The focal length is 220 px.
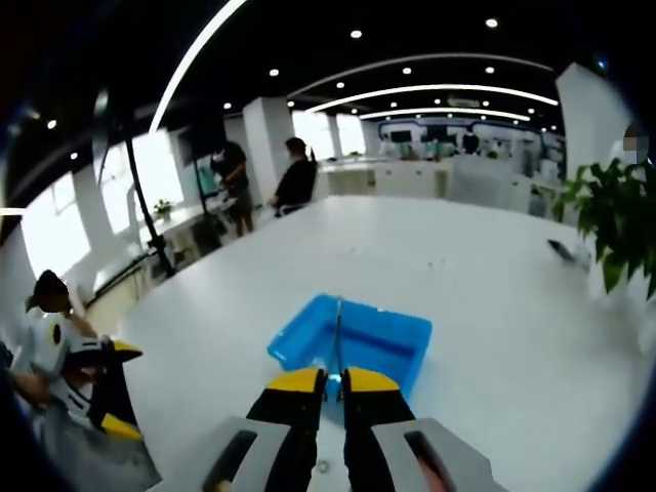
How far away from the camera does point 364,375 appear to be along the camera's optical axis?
0.09 m

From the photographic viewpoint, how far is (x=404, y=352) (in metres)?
0.26

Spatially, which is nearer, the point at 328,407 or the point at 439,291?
the point at 328,407

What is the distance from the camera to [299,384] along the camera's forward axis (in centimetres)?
8.0

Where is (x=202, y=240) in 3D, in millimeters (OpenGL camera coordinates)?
(-1560, 254, -2306)

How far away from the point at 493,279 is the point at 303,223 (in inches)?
25.52

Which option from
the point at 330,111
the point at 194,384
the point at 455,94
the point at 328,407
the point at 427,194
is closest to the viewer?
the point at 328,407

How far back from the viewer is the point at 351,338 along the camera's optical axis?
0.975ft

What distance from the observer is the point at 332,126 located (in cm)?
485.4

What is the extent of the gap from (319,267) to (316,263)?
0.070 ft

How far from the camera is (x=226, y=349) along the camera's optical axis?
0.31 meters

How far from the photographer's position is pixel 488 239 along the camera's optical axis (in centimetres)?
49.3

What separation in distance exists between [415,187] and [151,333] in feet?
8.46

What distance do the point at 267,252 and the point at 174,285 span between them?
31.5 centimetres

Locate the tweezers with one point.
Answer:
(337, 338)

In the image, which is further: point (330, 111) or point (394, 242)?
point (330, 111)

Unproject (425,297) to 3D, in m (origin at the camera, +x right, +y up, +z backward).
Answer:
(0.166, -0.064, -0.351)

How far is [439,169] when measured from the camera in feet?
6.78
